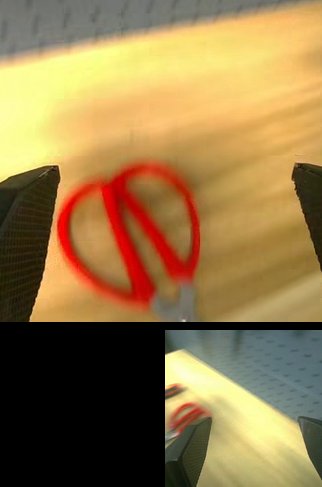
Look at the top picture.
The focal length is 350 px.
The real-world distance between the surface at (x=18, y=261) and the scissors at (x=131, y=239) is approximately 14.0 centimeters.
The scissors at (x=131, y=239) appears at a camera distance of 20.8 centimeters.
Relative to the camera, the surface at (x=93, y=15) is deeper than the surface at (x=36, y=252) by 18.1 centimeters.
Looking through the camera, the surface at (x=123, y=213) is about 21.5 centimeters away.
